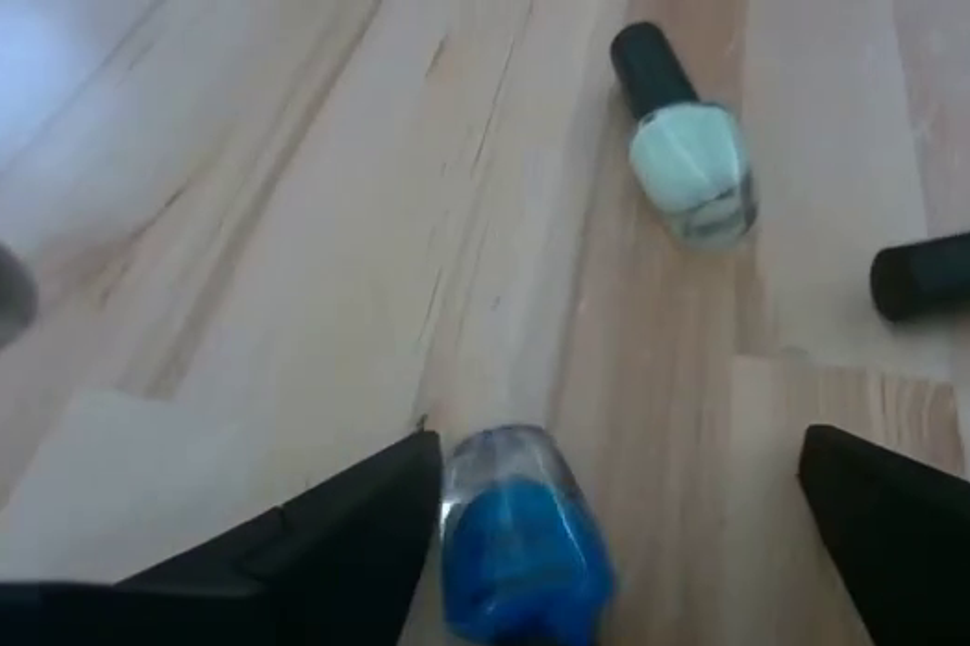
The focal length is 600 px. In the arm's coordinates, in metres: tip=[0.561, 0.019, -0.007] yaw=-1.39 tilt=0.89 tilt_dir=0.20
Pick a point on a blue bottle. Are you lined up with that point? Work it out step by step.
Blue bottle: at (524, 561)
Spot straight below the gripper: (630, 451)
Error right in the picture ≈ -0.016 m
Error up in the picture ≈ -0.023 m
Picture right, in the arm's axes = (cos(yaw), sin(yaw)) = (cos(-1.39), sin(-1.39)) = (0.180, -0.984)
Picture up, in the arm's axes = (-sin(yaw), cos(yaw)) = (0.984, 0.180)
Move = error right × picture right + error up × picture up = -0.016 × (0.180, -0.984) + (-0.023) × (0.984, 0.180) = (-0.026, 0.012) m
Goal = tip + move = (0.561, 0.019) + (-0.026, 0.012) = (0.535, 0.031) m
Distance to move = √((-0.026)² + 0.012²) = 0.029 m
Lined up (within 0.02 m)? 0.029 ≥ 0.02, so no
